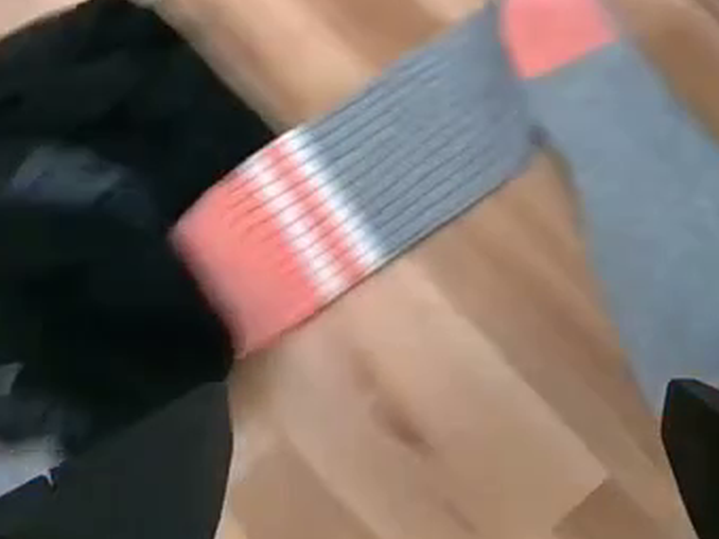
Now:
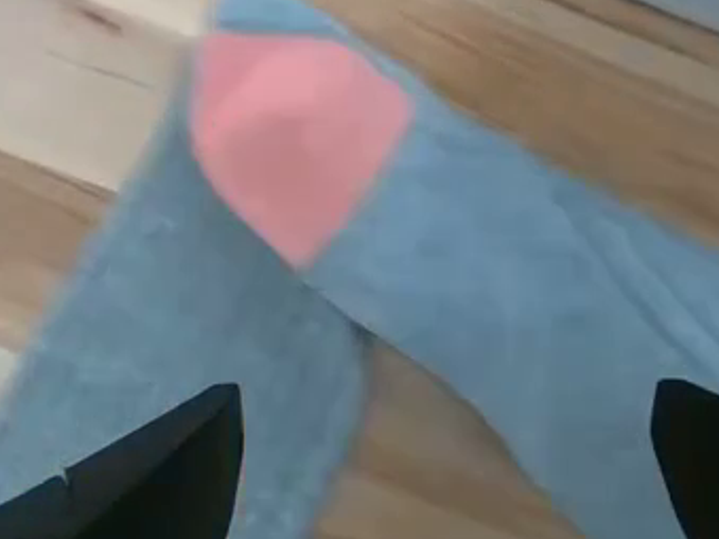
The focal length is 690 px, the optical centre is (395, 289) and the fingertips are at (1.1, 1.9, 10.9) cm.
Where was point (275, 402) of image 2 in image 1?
[478, 144]
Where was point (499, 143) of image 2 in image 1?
[653, 75]
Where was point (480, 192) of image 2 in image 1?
[631, 92]
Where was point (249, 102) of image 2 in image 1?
out of view
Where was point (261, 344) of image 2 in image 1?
[487, 112]
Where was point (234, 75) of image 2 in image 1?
out of view
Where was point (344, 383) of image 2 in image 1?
[515, 151]
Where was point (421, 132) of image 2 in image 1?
[613, 49]
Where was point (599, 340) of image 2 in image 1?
[663, 178]
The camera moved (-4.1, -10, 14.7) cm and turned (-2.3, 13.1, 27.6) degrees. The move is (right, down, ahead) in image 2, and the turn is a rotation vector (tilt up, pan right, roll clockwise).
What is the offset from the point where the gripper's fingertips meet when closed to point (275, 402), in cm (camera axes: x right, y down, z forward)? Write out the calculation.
Same point in image 1: (478, 144)
Lens distortion: small
Corrected for the turn = (478, 144) rotated by (2.3, -13.1, -27.6) degrees = (241, 129)
Disparity in y = 129 - 402 = -273 px
Pixels from centre = 129 - 289 = -160 px
Depth = (focal length * move down - pixels from centre * move ahead) / disparity = (690 * (-10) - (-160) * 14.7) / (-273) = (-6900 - (-2352)) / (-273) = -4548 / (-273) = 16.7 cm
Right of the camera = (x - centre x) * depth / focal length = (275 - 395) * 16.7 / 690 = -2.9 cm
Down from the camera = (y - centre y) * depth / focal length = (402 - 289) * 16.7 / 690 = 2.7 cm
From the fingertips = (right, down, depth) - fingertips = (-2.9, 2.7, 16.7) - (1.1, 1.9, 10.9) = (-4.0, 0.8, 5.8) cm
Would closing now pinch that exact spot? no
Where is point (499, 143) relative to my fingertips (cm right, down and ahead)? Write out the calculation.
Same point in image 1: (653, 75)
Lens distortion: small
Corrected for the turn = (653, 75) rotated by (2.3, -13.1, -27.6) degrees = (364, -3)
Disparity in y = -3 - 143 = -146 px
Pixels from centre = -3 - 289 = -292 px
Depth = (focal length * move down - pixels from centre * move ahead) / disparity = (690 * (-10) - (-292) * 14.7) / (-146) = (-6900 - (-4292.4)) / (-146) = -2607.6 / (-146) = 17.9 cm
Right of the camera = (x - centre x) * depth / focal length = (499 - 395) * 17.9 / 690 = 2.7 cm
Down from the camera = (y - centre y) * depth / focal length = (143 - 289) * 17.9 / 690 = -3.8 cm
From the fingertips = (right, down, depth) - fingertips = (2.7, -3.8, 17.9) - (1.1, 1.9, 10.9) = (1.6, -5.7, 7.0) cm
Would closing now pinch that exact spot? no
